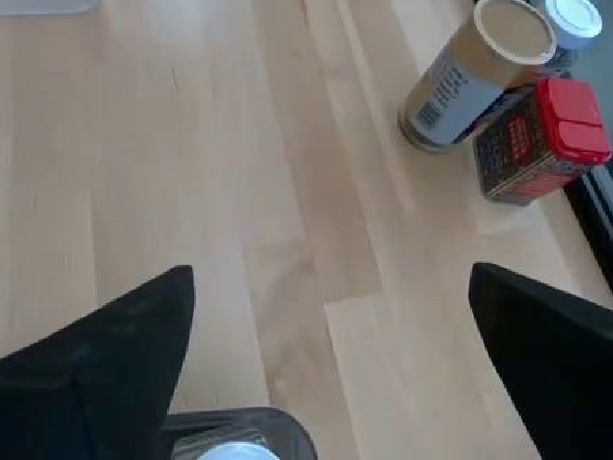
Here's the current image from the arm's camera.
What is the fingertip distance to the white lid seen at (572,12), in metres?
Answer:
0.319 m
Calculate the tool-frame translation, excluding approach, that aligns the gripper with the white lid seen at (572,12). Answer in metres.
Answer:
right: 0.190 m, up: 0.080 m
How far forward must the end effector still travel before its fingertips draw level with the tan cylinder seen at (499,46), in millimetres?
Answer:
196 mm
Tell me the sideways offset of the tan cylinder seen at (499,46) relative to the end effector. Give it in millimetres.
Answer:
right: 121 mm
